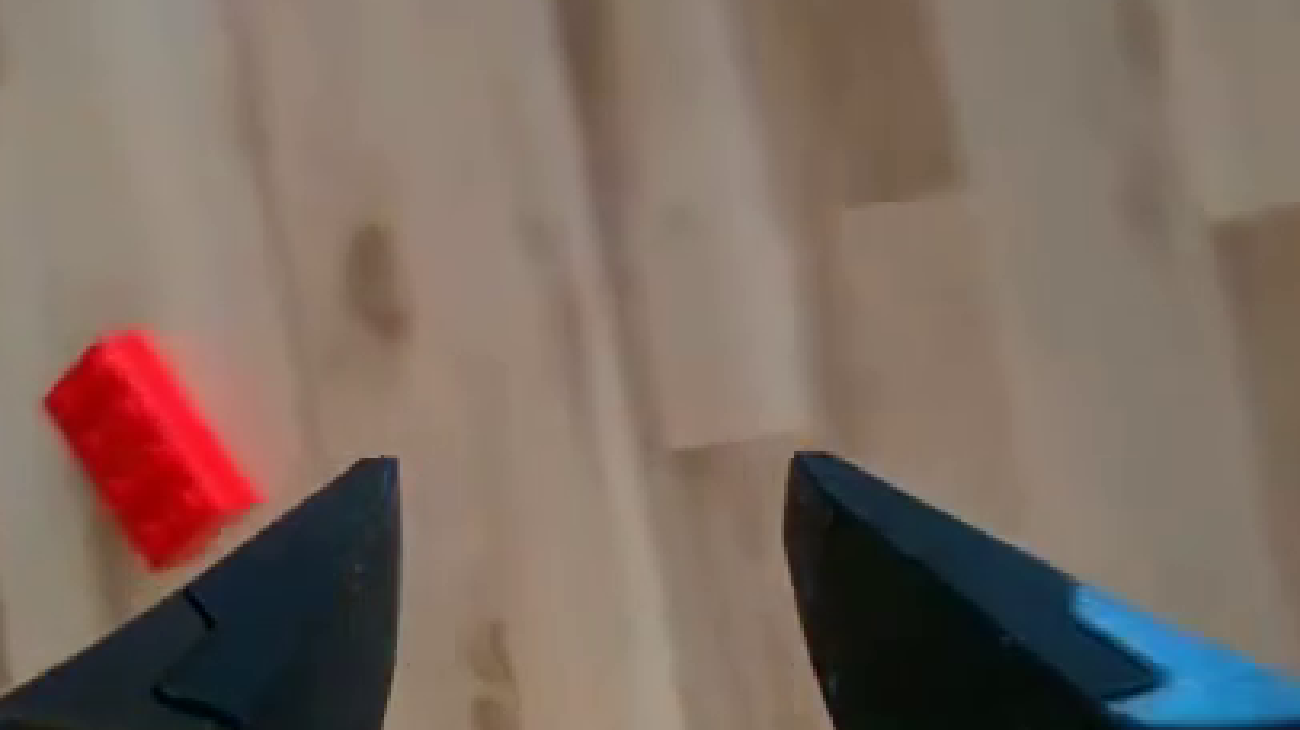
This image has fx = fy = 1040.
the depth at the red studded block?
=> ~0.294m
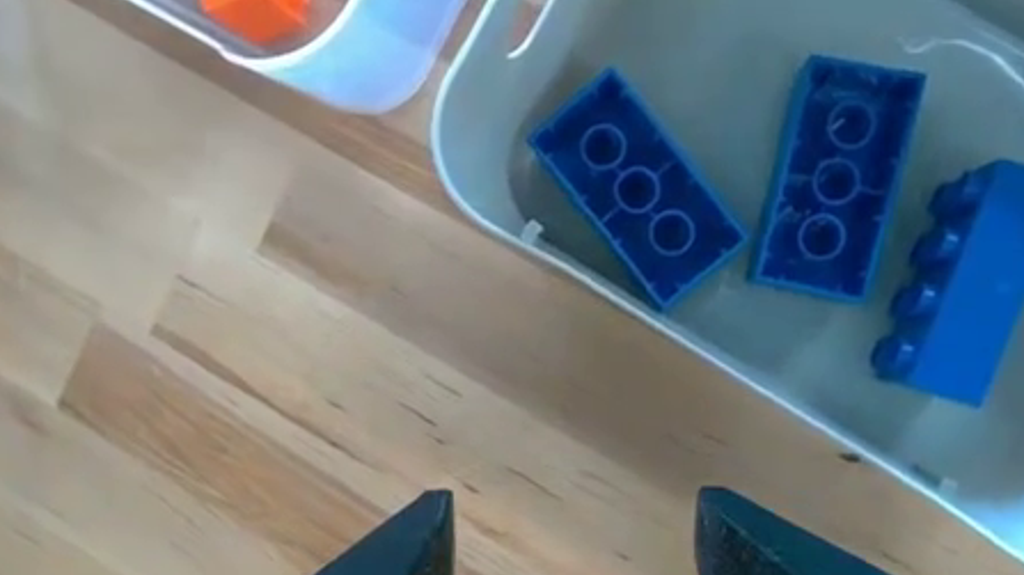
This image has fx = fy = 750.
the depth at the blue block located at (628,179)?
=> ~0.221m
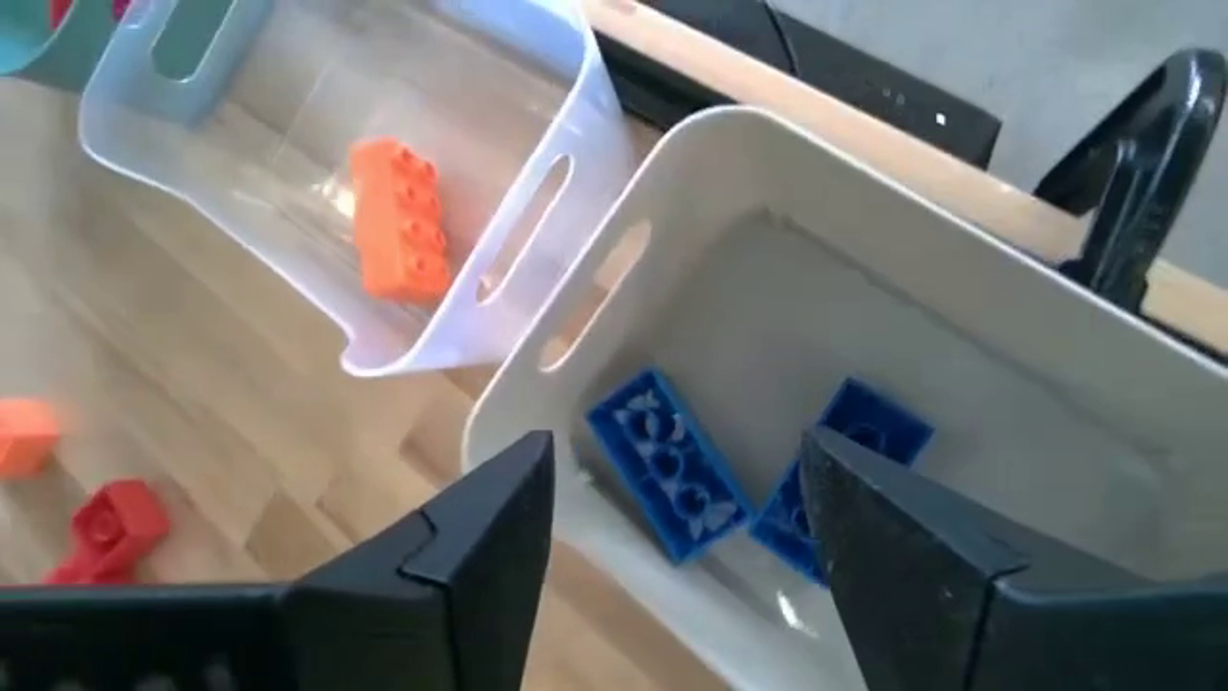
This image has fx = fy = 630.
the depth at the orange block located at (27,415)?
=> ~0.351m
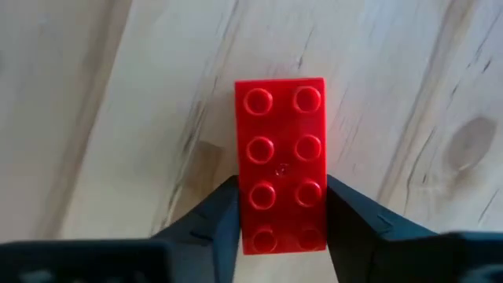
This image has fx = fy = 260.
the depth at the red studded block?
=> ~0.088m
